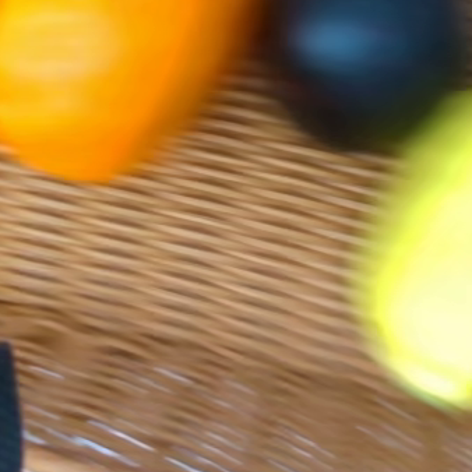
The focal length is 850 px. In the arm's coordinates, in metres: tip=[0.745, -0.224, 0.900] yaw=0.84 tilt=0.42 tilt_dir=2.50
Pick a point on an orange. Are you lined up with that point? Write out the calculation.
Orange: at (106, 18)
Going straight down, the gripper lands at: (300, 261)
Offset right in the image ~ -0.049 m
Offset up in the image ~ 0.068 m
Image right, in the arm's axes = (cos(yaw), sin(yaw)) = (cos(0.84), sin(0.84)) = (0.667, 0.745)
Image up, in the arm's axes = (-sin(yaw), cos(yaw)) = (-0.745, 0.667)
Move = offset right * image right + offset up * image up = -0.049 * (0.667, 0.745) + 0.068 * (-0.745, 0.667) = (-0.083, 0.009) m
New position = tip + move = (0.745, -0.224) + (-0.083, 0.009) = (0.662, -0.215) m
Length of the move = sqrt((-0.083)**2 + 0.009**2) = 0.083 m
Lined up (within 0.02 m)? 0.083 >= 0.02, so no
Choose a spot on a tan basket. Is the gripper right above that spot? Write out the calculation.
Tan basket: at (168, 300)
Going straight down, the gripper lands at: (300, 261)
Offset right in the image ~ -0.043 m
Offset up in the image ~ -0.013 m
Image right, in the arm's axes = (cos(yaw), sin(yaw)) = (cos(0.84), sin(0.84)) = (0.667, 0.745)
Image up, in the arm's axes = (-sin(yaw), cos(yaw)) = (-0.745, 0.667)
Move = offset right * image right + offset up * image up = -0.043 * (0.667, 0.745) + (-0.013) * (-0.745, 0.667) = (-0.019, -0.041) m
New position = tip + move = (0.745, -0.224) + (-0.019, -0.041) = (0.726, -0.265) m
Length of the move = sqrt((-0.019)**2 + (-0.041)**2) = 0.045 m
Lined up (within 0.02 m)? 0.045 >= 0.02, so no
